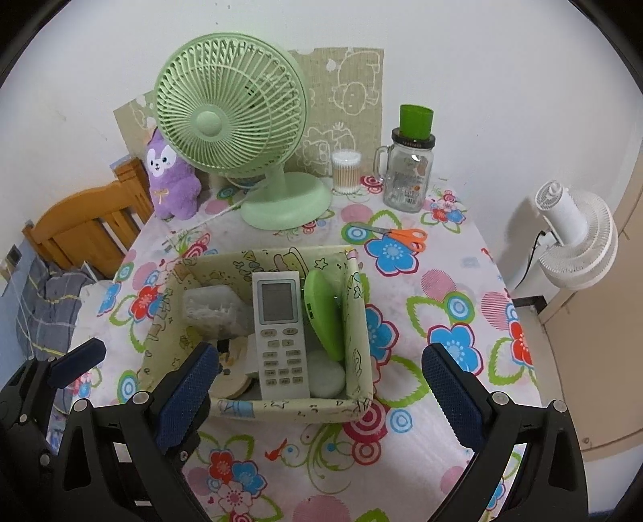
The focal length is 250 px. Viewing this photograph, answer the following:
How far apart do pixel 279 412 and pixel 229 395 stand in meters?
0.102

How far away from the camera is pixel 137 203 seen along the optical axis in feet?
1.629

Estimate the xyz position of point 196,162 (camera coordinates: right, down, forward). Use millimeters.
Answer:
(-173, -158, 290)

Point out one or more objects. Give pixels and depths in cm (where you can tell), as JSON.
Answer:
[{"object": "white remote", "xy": [281, 333], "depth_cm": 21.3}, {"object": "green oval case", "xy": [323, 317], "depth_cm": 21.4}, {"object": "clear plastic box", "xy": [213, 309]}, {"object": "cartoon-print fabric box", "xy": [289, 407], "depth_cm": 15.0}]

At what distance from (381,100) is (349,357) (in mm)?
455

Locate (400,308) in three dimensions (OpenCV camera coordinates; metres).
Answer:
(0.103, 0.042, 0.302)

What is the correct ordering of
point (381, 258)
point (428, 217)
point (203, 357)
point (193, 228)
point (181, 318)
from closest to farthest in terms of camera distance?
1. point (203, 357)
2. point (181, 318)
3. point (381, 258)
4. point (428, 217)
5. point (193, 228)

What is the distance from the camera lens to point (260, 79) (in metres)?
0.189

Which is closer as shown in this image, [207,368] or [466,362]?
[207,368]

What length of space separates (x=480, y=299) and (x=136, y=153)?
770 millimetres

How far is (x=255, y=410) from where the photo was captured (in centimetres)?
15.0

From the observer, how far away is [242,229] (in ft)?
1.392

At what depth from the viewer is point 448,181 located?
51.2 centimetres

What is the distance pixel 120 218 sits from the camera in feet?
1.775

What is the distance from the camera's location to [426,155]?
1.077ft

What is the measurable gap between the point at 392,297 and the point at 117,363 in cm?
42.2

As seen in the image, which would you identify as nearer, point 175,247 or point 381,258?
point 381,258

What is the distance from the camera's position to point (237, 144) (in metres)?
0.254
